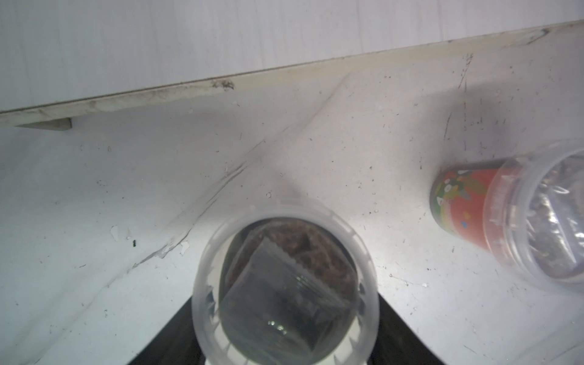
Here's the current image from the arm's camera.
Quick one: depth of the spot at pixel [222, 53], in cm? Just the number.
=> 9.1
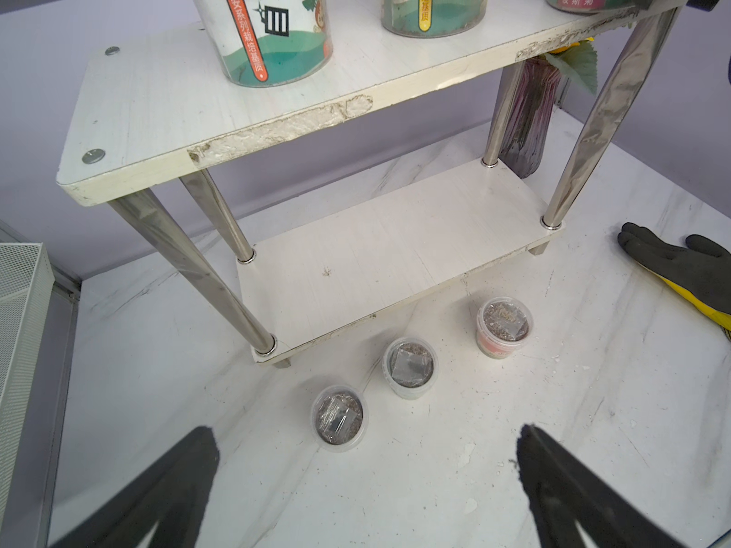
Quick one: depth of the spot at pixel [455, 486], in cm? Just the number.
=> 36.6
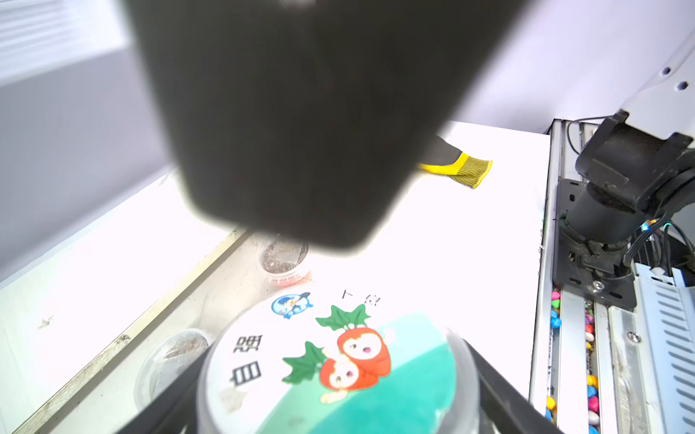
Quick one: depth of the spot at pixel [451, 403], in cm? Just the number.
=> 5.7
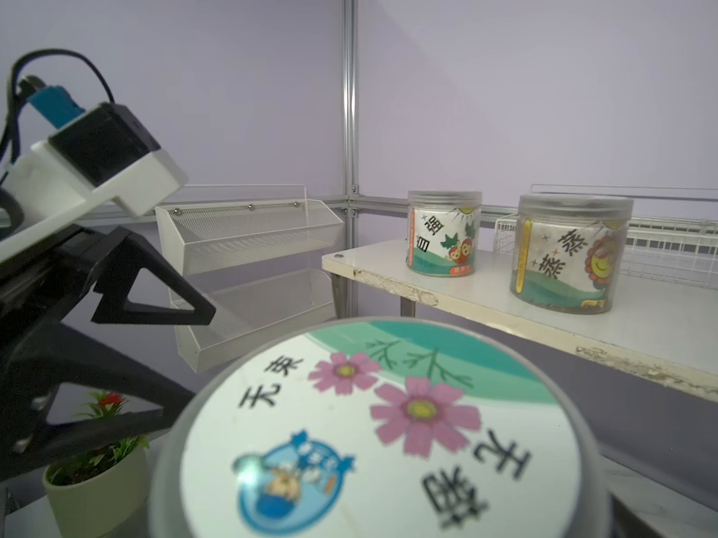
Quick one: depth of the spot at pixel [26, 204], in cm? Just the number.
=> 14.3
